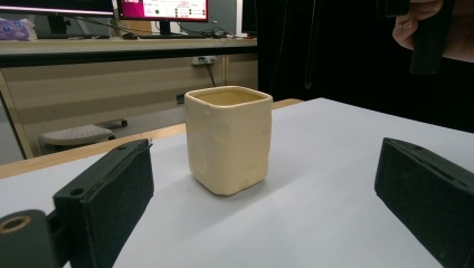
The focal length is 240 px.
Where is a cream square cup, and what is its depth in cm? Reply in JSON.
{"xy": [227, 109], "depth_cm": 23.2}
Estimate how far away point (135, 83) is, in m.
1.353
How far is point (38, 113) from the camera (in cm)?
113.6
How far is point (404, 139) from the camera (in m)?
0.439
